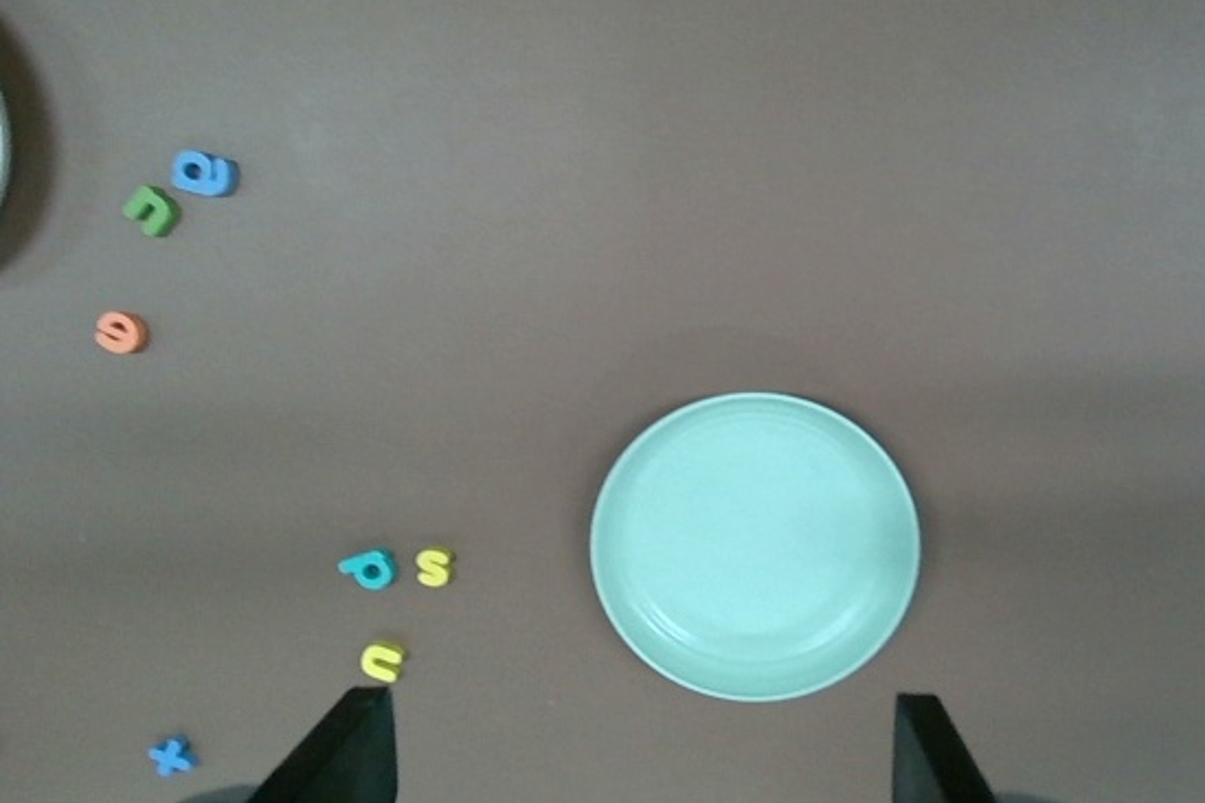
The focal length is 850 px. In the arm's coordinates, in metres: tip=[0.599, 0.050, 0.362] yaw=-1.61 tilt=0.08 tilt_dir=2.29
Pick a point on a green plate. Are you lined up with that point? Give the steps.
Green plate: at (758, 547)
Going straight down, the gripper lands at: (716, 405)
Offset right in the image ~ 0.025 m
Offset up in the image ~ -0.094 m
Image right, in the arm's axes = (cos(yaw), sin(yaw)) = (cos(-1.61), sin(-1.61)) = (-0.039, -0.999)
Image up, in the arm's axes = (-sin(yaw), cos(yaw)) = (0.999, -0.039)
Move = offset right * image right + offset up * image up = 0.025 * (-0.039, -0.999) + (-0.094) * (0.999, -0.039) = (-0.095, -0.021) m
New position = tip + move = (0.599, 0.050) + (-0.095, -0.021) = (0.504, 0.029) m
Distance to move = sqrt((-0.095)**2 + (-0.021)**2) = 0.097 m
Lined up (within 0.02 m)? 0.097 >= 0.02, so no
